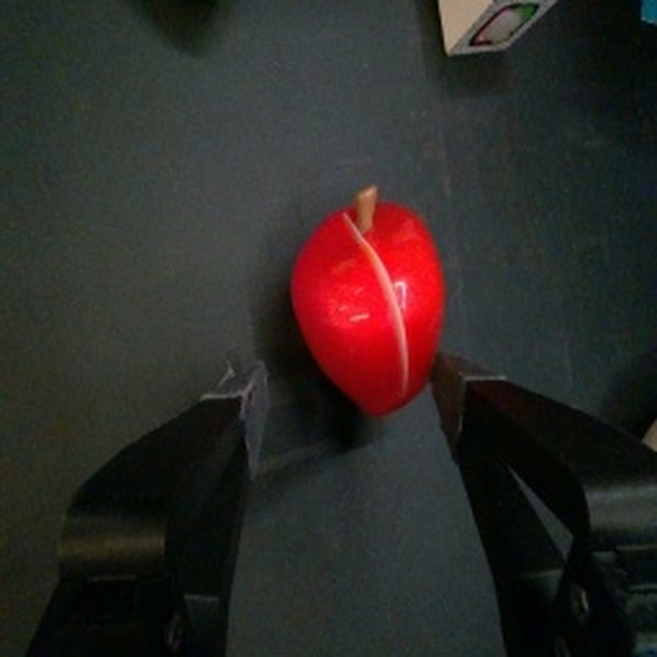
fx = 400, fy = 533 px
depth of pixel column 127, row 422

167 millimetres

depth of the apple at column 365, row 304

133 millimetres

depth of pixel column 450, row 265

217 millimetres

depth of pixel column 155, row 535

70 millimetres

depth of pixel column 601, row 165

255 millimetres

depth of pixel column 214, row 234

184 millimetres

